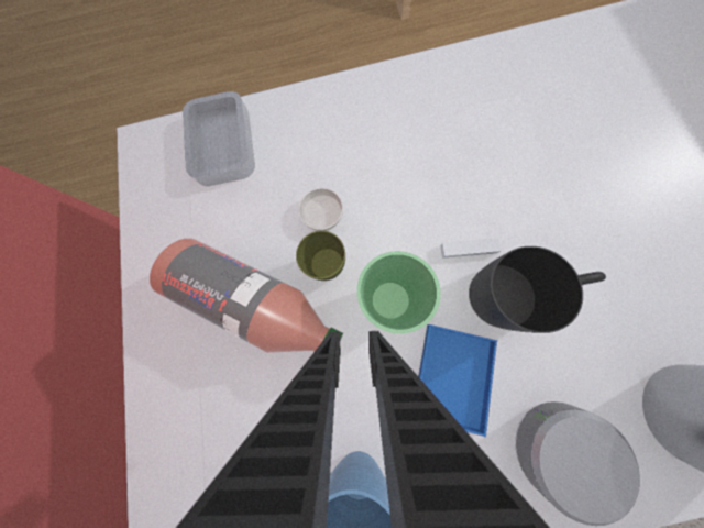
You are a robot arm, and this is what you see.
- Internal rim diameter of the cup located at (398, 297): 61 millimeters
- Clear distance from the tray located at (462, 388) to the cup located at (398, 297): 21 millimeters
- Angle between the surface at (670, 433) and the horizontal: 84°
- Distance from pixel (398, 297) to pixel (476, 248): 101 millimeters
